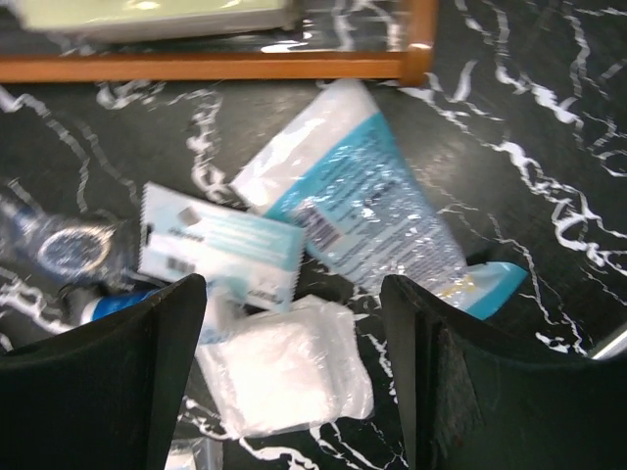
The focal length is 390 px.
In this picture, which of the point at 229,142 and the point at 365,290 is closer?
the point at 229,142

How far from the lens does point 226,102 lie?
0.221m

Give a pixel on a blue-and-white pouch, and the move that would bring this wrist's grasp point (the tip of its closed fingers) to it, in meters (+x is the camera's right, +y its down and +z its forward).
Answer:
(362, 206), offset (0.035, -0.035, 0.066)

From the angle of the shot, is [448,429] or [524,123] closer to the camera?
[448,429]

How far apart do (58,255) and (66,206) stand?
34 millimetres

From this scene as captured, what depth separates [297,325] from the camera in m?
0.246

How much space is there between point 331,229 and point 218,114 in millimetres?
94

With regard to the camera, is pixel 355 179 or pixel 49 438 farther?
pixel 355 179

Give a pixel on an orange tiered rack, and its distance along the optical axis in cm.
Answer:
[245, 63], 18.6 cm

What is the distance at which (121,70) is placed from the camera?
0.190 metres

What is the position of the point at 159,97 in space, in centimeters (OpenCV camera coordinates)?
(-9.0, -8.2, 22.1)

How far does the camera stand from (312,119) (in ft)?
0.707

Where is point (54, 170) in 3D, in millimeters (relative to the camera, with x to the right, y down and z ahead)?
(-160, -42, 234)

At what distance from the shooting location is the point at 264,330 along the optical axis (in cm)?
24.9

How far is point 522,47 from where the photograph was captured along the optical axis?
20.9 centimetres

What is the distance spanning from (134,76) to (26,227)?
0.130 metres

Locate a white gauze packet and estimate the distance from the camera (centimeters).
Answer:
(284, 378), 25.7 centimeters

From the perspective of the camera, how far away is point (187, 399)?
27.6 centimetres

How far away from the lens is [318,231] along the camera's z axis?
8.93 inches

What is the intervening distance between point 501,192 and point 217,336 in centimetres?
19.0
